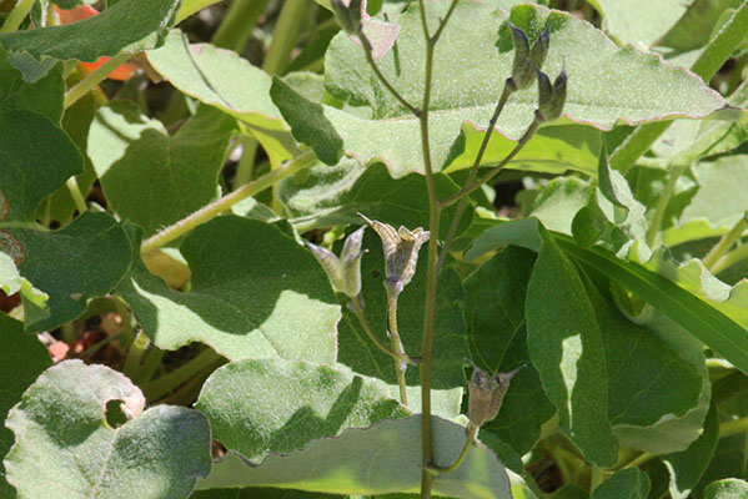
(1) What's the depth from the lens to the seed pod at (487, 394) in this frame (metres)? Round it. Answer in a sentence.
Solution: I'd say 0.26 m.
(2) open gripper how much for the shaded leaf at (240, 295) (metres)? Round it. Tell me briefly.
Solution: Close to 0.03 m.
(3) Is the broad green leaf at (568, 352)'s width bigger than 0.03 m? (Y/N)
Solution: N
